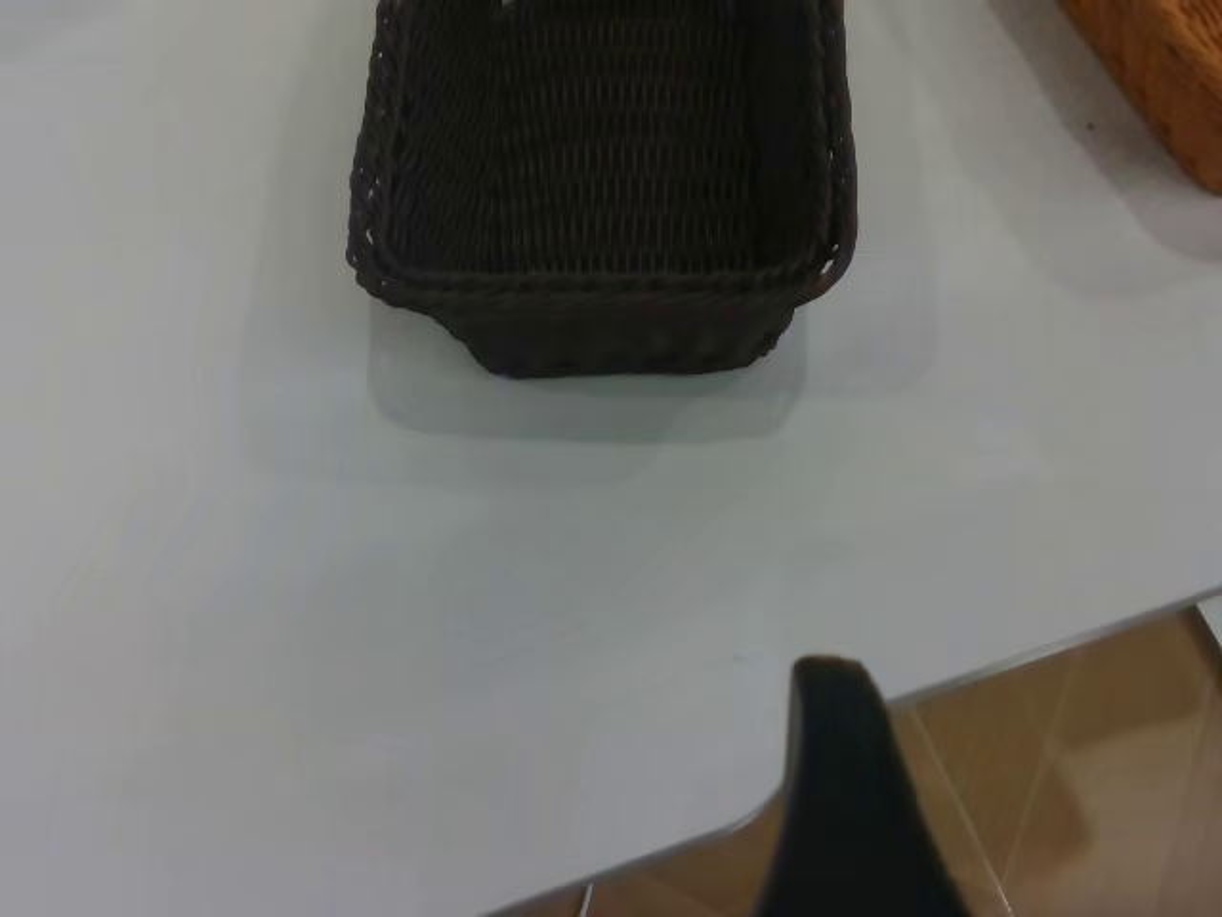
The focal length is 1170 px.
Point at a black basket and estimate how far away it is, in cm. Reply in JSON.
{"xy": [600, 191], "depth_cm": 57.5}
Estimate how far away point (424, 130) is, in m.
0.50
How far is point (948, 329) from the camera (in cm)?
54.9
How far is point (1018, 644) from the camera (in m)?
0.48
